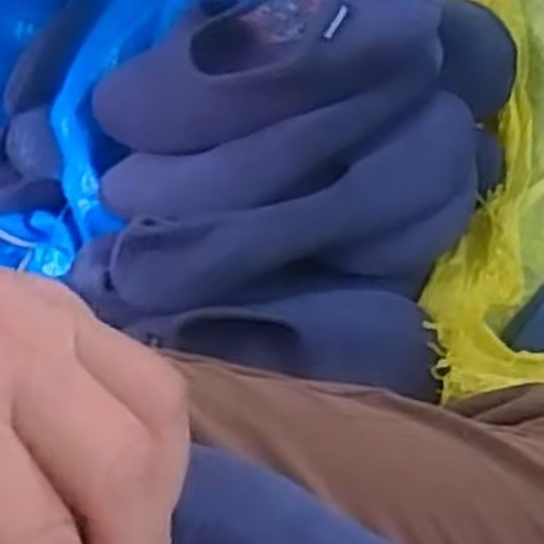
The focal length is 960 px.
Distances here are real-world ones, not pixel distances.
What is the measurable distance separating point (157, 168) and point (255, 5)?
13.5 centimetres

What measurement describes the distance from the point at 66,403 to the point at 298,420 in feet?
0.338

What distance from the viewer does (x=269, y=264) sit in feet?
2.194

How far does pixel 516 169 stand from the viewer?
69.5 cm

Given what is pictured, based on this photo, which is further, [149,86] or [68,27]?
[68,27]

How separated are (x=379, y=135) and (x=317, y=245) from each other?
8.6cm

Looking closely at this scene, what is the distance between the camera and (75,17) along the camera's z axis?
83.9 cm

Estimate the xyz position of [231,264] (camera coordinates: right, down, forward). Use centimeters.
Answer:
(-2.7, -0.6, 66.6)

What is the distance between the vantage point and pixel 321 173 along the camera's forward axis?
664mm

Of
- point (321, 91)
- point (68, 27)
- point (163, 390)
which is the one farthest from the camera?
point (68, 27)

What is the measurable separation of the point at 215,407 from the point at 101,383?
0.293 feet

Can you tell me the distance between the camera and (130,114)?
686 mm

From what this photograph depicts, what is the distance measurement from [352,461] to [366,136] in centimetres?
38.1

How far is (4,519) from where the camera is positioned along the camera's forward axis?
22.2cm

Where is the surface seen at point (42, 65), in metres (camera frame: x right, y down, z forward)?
(-0.194, -0.177, 0.835)

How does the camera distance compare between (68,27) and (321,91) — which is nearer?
(321,91)

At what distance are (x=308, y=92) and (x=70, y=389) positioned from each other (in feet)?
1.419

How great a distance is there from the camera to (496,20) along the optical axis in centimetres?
68.9

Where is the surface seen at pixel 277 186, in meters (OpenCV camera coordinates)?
(0.004, -0.059, 0.666)

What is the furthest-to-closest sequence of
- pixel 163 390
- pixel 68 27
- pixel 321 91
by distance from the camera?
pixel 68 27 > pixel 321 91 > pixel 163 390

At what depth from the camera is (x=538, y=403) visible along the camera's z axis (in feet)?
1.255

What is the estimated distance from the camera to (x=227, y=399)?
0.325 meters

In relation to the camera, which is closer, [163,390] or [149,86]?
[163,390]
